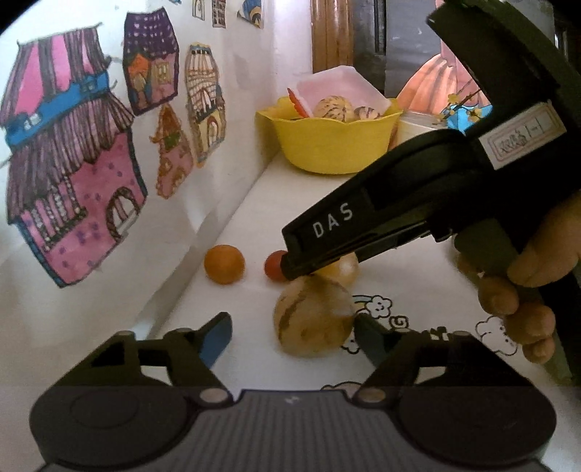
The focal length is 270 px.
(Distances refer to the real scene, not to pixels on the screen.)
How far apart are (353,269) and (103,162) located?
0.172m

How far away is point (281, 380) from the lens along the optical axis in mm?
145

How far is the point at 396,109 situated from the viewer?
13.98 inches

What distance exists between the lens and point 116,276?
11.9cm

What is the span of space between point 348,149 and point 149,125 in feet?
0.876

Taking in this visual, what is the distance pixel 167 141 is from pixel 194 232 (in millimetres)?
75

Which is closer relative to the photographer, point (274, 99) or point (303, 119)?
point (303, 119)

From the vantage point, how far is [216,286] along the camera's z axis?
0.683ft

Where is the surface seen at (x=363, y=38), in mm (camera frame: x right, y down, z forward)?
(184, -554, 518)

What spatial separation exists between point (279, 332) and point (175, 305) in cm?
9.2

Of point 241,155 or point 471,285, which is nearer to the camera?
point 471,285

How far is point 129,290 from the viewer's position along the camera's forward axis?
0.422 feet

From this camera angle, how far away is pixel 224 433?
0.043m

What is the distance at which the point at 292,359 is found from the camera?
157mm

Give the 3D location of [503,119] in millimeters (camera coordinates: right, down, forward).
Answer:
(67, -42, 58)

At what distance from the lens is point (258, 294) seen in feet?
0.665

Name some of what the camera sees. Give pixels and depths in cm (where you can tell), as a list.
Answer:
- small orange fruit (224, 264): 19.9 cm
- striped pale fruit (313, 320): 14.0 cm
- red cherry tomato (275, 265)
- yellow fruit (345, 269): 18.6 cm

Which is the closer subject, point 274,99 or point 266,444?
point 266,444
